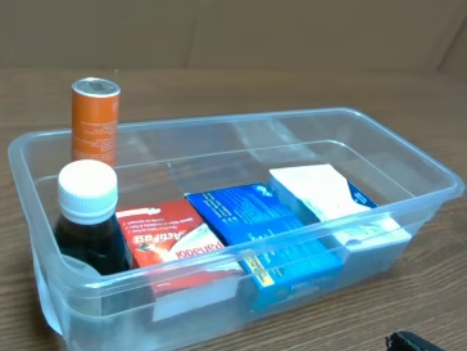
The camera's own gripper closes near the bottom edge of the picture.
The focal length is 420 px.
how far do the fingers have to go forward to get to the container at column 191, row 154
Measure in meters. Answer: 0.246 m in the pointing direction.
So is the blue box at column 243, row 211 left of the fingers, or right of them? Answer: Right!
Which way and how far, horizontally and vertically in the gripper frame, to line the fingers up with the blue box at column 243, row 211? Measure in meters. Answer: It's 0.049 m to the right and 0.089 m down.
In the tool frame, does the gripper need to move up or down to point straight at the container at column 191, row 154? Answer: Move down.
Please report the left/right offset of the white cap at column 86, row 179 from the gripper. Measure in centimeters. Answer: It's 5.0 cm to the left.
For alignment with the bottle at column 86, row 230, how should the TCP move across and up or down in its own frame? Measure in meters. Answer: The sideways and vertical offset from the gripper's axis to the bottle at column 86, row 230 is 0.051 m to the left and 0.039 m down.
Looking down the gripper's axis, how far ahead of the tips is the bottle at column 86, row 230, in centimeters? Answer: 11.9 cm or so.
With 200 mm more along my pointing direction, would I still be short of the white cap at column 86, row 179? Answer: No.
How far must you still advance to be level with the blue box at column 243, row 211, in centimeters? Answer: I'd say 23.7 cm.
